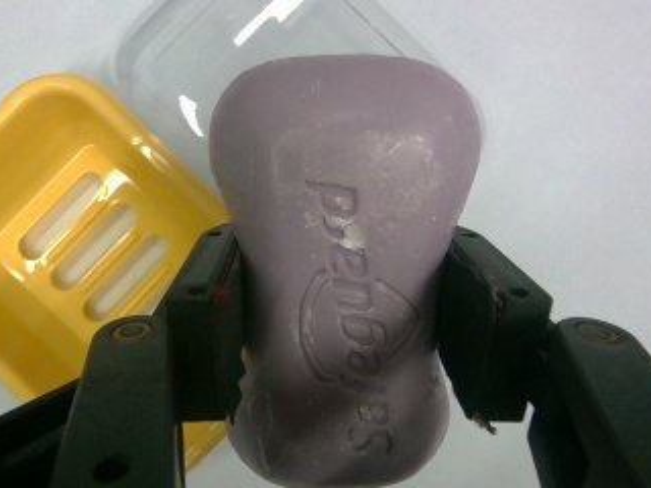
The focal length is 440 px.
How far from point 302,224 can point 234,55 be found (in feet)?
0.44

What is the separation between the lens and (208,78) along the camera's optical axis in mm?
178

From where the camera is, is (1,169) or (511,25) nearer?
(1,169)

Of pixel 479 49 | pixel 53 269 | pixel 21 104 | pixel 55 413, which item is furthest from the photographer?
pixel 479 49

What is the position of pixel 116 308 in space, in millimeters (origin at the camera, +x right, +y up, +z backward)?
(-81, -25, -167)

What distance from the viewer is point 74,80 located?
0.14m

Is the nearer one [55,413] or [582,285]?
[55,413]

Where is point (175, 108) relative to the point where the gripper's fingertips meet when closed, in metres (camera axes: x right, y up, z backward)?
(-0.063, 0.063, -0.063)

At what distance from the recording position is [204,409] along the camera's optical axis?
7.4 centimetres

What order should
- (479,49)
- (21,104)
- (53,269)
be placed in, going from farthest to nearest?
(479,49), (53,269), (21,104)

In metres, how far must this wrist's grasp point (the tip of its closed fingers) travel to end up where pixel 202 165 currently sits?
0.09

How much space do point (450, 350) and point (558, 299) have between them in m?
0.13

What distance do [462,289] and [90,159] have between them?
0.15 meters

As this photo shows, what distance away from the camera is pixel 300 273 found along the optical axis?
0.245 ft

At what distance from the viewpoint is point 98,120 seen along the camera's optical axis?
0.15 meters

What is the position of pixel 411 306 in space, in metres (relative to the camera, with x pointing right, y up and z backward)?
(0.015, -0.011, -0.079)

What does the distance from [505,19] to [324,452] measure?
187mm

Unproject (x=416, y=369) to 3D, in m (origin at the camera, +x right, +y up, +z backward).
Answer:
(0.016, -0.023, -0.081)

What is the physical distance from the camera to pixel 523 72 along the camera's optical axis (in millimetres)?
190

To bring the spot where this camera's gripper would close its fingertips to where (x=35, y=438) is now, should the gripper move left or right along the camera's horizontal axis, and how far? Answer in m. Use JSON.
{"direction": "left", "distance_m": 0.045}

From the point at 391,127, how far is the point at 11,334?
0.502 ft

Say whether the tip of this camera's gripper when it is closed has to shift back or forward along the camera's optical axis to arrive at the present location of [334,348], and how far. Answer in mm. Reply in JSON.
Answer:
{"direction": "back", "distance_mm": 37}

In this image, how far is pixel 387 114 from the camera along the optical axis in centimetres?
7.1

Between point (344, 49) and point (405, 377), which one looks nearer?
point (405, 377)

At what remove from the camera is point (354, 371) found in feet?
0.25

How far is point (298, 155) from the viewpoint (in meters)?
0.07
